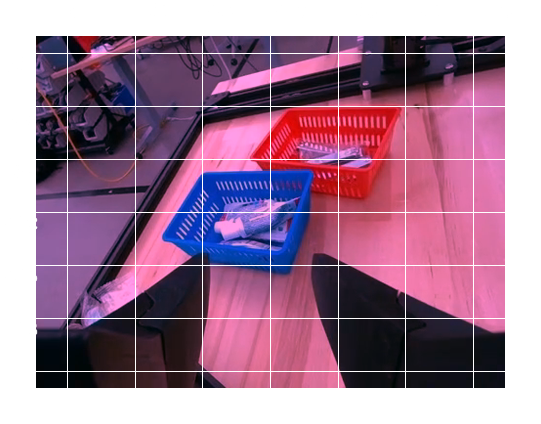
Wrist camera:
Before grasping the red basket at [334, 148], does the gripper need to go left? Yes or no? no
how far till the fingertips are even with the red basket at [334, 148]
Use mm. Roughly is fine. about 340 mm
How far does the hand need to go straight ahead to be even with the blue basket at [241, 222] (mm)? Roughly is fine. about 242 mm
